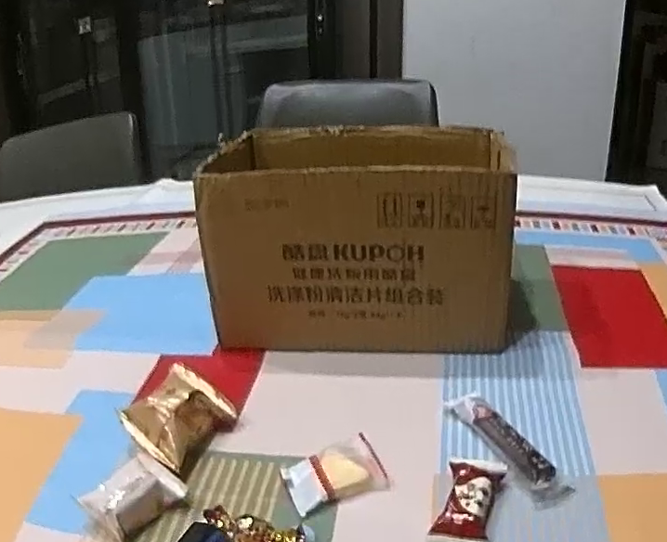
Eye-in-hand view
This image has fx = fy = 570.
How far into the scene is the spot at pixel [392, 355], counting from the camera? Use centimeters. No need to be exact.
The depth is 44cm.
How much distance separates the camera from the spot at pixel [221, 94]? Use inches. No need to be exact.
The spot at pixel [221, 94] sits about 70in away.
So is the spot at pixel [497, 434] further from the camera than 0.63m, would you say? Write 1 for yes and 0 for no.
0
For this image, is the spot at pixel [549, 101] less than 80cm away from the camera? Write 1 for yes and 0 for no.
0
